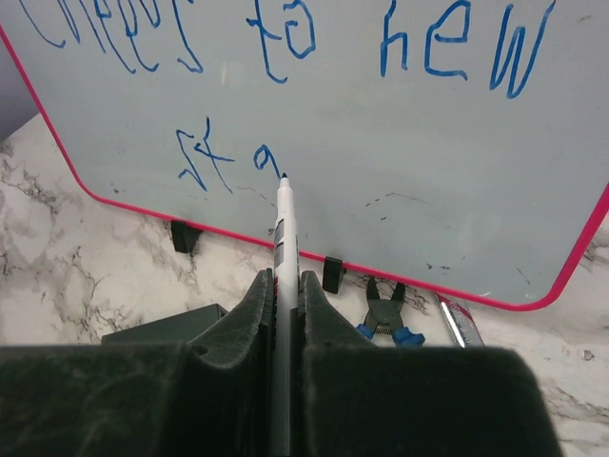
- Which would the camera see as farther away: the white marker seen at (283, 228) or the surface at (317, 210)? Answer in JSON.
- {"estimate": "surface at (317, 210)"}
- the surface at (510, 124) further than 10 cm from cam
Answer in JSON.
- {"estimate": true}
- How much distance separates the camera from the surface at (275, 88), in centimetres? Answer in JSON.
- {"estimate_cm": 21.6}
- What's farther from the viewpoint: the surface at (501, 62) or the surface at (405, 195)? Answer in JSON.
- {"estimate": "surface at (405, 195)"}
- how far behind the surface at (444, 44), depth-wise, is the surface at (65, 64), in centimetres? Answer in JSON.
- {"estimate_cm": 10.7}
- Calculate the distance from the surface at (275, 88) to the white marker seen at (283, 228). (in centimetres) Answer in JSON.
- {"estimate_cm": 10.1}
